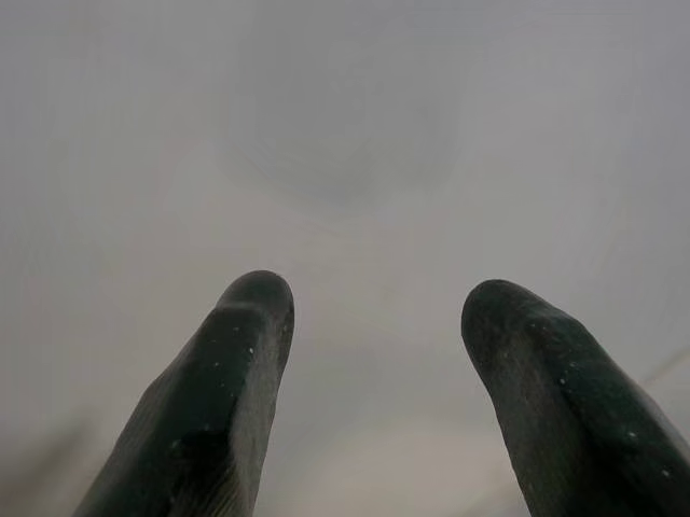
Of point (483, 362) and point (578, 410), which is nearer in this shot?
point (578, 410)

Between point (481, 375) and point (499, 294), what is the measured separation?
1.9 centimetres

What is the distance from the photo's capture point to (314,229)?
0.605ft

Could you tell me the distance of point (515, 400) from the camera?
0.077m

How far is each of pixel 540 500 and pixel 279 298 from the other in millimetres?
59

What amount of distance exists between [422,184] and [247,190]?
0.070 meters

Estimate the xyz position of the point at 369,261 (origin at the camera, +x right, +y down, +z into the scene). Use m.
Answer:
(0.009, 0.002, 0.194)

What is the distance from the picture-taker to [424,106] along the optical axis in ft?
0.520

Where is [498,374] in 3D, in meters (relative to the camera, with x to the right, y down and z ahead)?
(0.030, 0.023, 0.086)

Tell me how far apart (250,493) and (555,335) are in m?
0.055

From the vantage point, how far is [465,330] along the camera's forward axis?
0.102 m

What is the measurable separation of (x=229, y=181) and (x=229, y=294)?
3.68 inches

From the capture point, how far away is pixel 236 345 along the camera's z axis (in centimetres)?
6.8

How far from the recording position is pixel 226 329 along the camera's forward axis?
0.071m

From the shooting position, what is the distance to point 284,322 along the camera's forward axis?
0.312ft

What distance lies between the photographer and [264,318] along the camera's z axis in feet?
0.253

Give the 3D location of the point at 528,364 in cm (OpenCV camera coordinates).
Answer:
(3.0, 1.8, 7.3)

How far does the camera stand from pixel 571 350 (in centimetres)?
6.8
